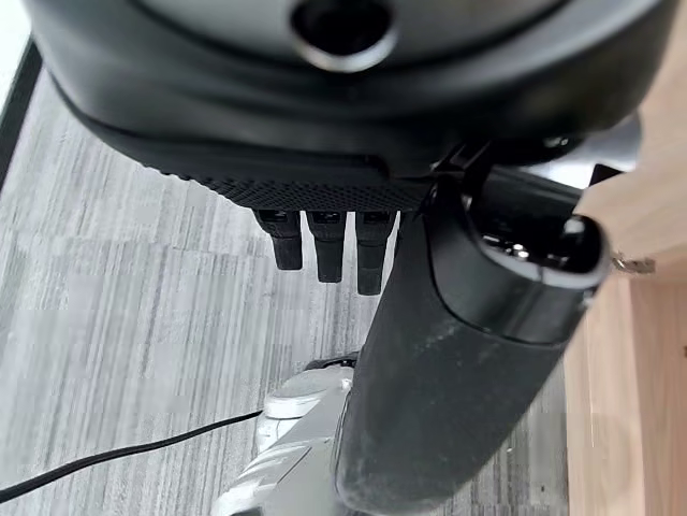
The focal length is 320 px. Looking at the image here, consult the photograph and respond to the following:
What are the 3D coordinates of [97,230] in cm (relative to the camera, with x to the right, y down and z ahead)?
(-52.5, -7.8, 65.7)

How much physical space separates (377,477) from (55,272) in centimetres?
81.0

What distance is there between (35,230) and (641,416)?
4.036 feet

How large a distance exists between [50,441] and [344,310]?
1.863 feet

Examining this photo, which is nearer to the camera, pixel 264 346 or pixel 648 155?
pixel 648 155

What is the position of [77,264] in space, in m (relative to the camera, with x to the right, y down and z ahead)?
(-0.548, -0.009, 0.639)

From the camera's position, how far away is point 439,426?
0.210 feet

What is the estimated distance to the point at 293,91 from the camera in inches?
1.89

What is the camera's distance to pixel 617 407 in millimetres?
617

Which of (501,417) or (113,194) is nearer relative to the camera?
(501,417)

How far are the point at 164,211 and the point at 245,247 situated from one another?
0.600ft

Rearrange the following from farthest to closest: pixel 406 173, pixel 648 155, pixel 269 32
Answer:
pixel 648 155 > pixel 406 173 > pixel 269 32

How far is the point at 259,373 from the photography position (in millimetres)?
630

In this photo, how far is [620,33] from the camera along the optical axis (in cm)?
4.1

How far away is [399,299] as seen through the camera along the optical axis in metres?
0.061

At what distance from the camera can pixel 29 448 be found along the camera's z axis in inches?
22.19

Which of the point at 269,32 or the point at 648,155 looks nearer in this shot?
the point at 269,32

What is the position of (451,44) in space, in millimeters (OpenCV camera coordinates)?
(12, -30, 43)

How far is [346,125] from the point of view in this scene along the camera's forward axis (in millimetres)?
53

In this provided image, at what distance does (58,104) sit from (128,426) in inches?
27.38

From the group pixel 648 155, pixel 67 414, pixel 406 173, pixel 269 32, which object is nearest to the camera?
pixel 269 32

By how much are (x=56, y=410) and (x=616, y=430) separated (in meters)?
1.027

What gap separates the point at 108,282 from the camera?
63.8 centimetres
